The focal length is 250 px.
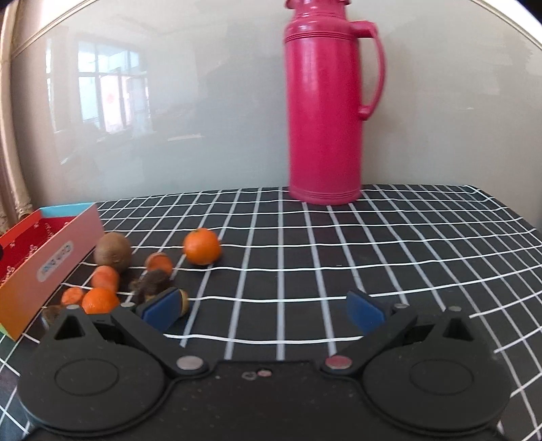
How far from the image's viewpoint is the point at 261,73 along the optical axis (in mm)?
414

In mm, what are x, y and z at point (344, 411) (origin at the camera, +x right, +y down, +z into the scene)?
(16, 37, 40)

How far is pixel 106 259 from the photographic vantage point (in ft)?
0.78

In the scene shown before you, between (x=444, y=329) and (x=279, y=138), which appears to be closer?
(x=444, y=329)

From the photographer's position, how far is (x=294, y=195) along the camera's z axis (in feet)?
1.42

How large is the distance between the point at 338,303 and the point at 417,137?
44.3cm

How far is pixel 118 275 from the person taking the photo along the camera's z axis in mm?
233

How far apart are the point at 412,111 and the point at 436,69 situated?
0.431ft

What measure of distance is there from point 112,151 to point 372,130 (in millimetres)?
575

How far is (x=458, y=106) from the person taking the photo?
1.313 ft

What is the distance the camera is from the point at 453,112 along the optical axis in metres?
0.41

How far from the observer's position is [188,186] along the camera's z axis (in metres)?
0.52

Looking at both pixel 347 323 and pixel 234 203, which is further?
pixel 234 203

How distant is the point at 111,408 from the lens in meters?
0.04

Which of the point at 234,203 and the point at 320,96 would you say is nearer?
the point at 320,96

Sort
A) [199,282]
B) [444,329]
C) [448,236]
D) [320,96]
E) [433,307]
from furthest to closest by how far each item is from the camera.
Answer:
[320,96]
[448,236]
[199,282]
[433,307]
[444,329]

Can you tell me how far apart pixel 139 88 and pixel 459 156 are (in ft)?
2.44

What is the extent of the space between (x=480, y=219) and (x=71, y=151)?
2.984 feet

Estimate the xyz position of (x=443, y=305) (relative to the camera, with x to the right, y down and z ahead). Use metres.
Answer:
(0.168, 0.071, 0.188)

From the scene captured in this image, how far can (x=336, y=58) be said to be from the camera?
0.30m

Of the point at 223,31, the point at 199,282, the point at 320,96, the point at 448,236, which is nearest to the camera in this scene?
the point at 199,282

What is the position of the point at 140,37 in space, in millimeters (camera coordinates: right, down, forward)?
(-267, -410, 367)

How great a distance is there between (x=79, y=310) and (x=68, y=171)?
662 mm
